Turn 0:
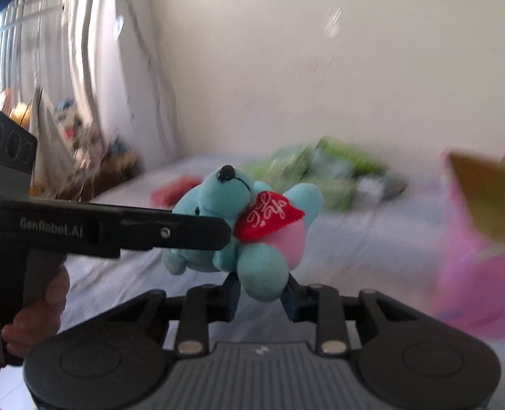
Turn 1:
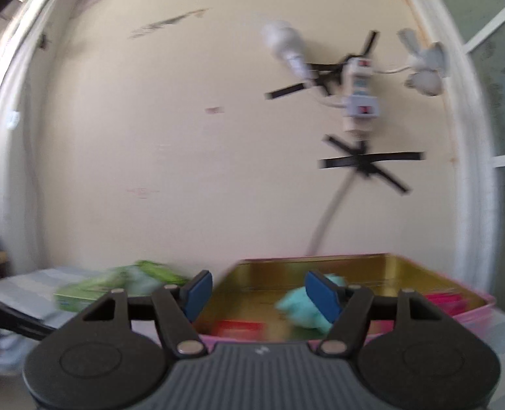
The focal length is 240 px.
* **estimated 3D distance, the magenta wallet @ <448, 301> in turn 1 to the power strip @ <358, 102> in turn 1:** 34.6 centimetres
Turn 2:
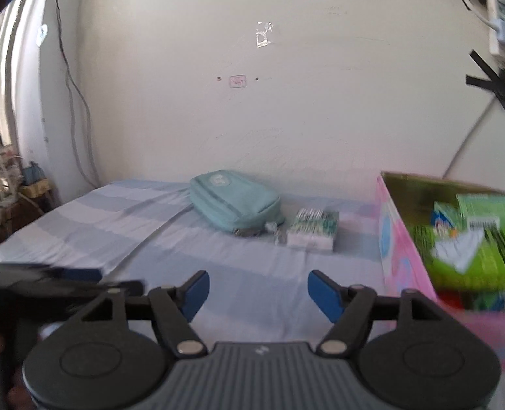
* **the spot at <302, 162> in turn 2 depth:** 41.0 centimetres
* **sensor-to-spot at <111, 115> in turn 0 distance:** 78.0 centimetres
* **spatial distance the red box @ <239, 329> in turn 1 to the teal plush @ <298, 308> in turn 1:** 7.2 centimetres
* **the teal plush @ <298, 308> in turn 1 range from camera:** 25.6 centimetres
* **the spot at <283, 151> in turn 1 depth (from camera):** 45.7 centimetres
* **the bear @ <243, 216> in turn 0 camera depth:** 11.4 centimetres
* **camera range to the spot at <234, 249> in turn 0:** 11.8 centimetres
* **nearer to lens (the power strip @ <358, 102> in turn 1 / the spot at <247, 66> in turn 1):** the power strip @ <358, 102> in turn 1
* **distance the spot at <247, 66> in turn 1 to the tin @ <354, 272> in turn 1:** 47.1 centimetres
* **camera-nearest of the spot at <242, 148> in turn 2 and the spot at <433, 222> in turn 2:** the spot at <433, 222> in turn 2
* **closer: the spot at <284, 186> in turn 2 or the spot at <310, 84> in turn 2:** the spot at <310, 84> in turn 2
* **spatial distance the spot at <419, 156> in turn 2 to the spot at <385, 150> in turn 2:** 6.2 centimetres
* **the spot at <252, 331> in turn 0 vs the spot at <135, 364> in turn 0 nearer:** the spot at <135, 364> in turn 0
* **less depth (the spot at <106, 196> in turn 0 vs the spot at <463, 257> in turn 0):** the spot at <463, 257> in turn 0
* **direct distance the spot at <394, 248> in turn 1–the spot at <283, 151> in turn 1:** 29.3 centimetres
